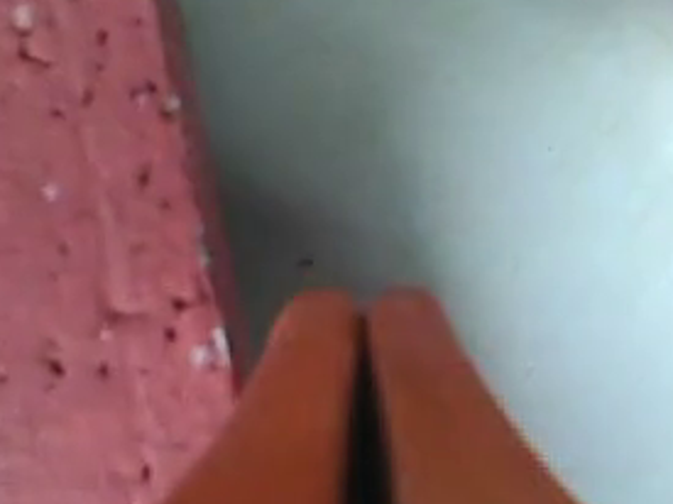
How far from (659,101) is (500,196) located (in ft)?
0.08

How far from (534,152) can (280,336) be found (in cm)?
7.3

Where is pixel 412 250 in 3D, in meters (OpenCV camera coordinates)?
(0.011, 0.000, 0.176)

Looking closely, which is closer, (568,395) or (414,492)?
(414,492)

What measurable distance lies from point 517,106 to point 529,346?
0.117 feet

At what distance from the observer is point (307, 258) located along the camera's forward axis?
0.18 meters

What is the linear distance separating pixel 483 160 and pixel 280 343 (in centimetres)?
7.2

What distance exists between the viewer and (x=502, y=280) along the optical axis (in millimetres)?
175

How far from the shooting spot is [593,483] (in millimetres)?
184

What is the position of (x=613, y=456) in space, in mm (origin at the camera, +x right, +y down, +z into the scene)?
(40, 29, 182)

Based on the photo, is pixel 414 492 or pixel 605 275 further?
pixel 605 275

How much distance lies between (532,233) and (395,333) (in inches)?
2.78

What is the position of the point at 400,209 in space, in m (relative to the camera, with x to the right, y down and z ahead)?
(0.009, -0.006, 0.175)

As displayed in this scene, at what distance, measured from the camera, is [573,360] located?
7.01 inches

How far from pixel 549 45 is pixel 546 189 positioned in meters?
0.02

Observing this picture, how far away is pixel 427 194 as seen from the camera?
0.17m

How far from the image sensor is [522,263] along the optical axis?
174 millimetres

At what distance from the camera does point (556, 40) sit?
162 mm

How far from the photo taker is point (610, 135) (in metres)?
0.17

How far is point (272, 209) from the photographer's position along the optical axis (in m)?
0.18
